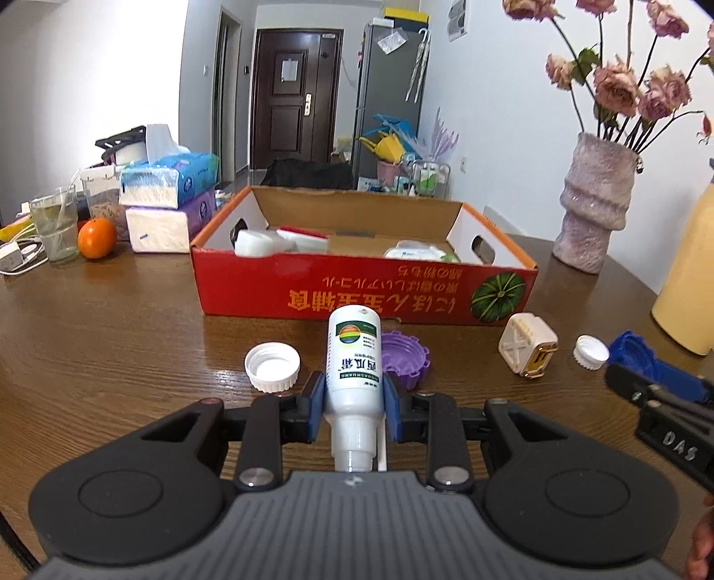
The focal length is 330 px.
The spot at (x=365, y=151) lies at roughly 2.75 m from the camera.
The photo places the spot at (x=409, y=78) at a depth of 2.43 m.
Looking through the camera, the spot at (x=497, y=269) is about 0.29 m away.
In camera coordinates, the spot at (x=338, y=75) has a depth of 3.73 m.
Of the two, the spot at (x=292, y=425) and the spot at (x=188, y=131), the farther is the spot at (x=188, y=131).
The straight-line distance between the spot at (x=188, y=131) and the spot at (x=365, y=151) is 1.56 m.
